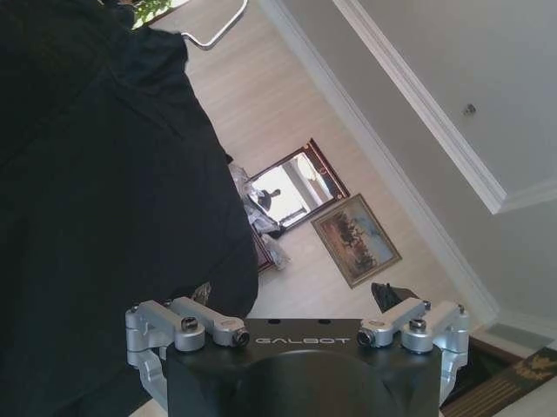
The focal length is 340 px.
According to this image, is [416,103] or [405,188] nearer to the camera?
[416,103]

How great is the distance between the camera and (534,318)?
9.334ft

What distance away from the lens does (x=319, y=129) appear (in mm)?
3837

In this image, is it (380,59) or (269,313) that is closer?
(380,59)

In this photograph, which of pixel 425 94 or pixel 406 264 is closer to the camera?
pixel 425 94

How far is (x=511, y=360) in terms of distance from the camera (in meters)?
2.580

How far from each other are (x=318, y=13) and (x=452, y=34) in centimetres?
162.4

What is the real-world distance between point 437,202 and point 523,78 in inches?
63.06

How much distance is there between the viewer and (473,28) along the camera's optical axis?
1.960m

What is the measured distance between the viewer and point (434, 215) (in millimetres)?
3518

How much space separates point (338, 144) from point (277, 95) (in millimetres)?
921

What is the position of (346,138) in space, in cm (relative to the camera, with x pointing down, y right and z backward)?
(-80.9, 81.0, -379.5)

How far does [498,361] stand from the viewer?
277.9 centimetres

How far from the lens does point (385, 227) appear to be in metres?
3.605

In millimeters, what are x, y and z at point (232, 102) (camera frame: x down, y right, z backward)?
(-1264, -482, -3969)

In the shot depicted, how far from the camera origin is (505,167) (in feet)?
7.755

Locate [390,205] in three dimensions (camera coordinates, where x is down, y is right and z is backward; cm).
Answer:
(-5.9, 124.2, -363.7)

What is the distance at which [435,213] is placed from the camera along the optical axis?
11.404 ft

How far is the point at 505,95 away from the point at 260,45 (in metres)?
2.873

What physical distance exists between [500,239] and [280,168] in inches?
84.38

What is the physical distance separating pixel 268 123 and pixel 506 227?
99.38 inches
